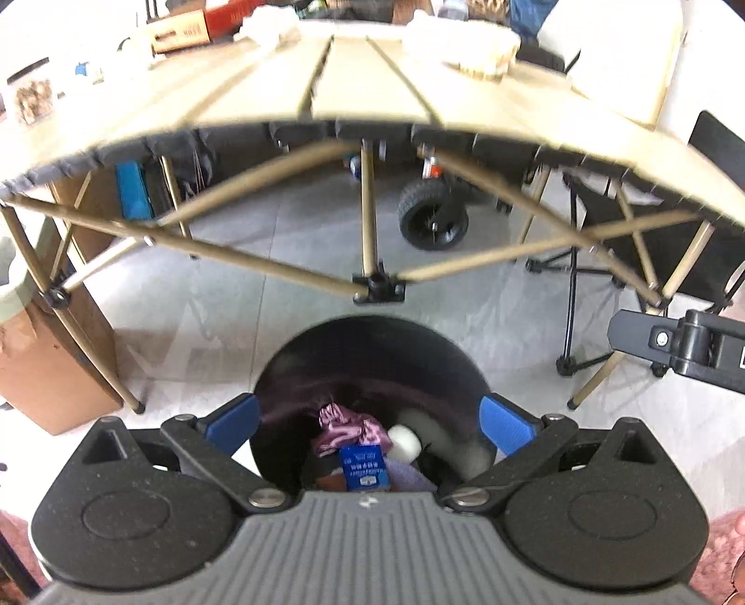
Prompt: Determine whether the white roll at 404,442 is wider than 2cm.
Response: Yes.

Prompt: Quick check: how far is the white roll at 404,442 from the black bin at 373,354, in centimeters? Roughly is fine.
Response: Approximately 18cm.

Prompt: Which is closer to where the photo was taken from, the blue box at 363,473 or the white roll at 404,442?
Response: The blue box.

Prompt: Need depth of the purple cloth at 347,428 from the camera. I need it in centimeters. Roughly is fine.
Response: Approximately 46cm.

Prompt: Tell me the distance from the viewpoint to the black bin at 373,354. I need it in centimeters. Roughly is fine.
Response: Approximately 39cm.

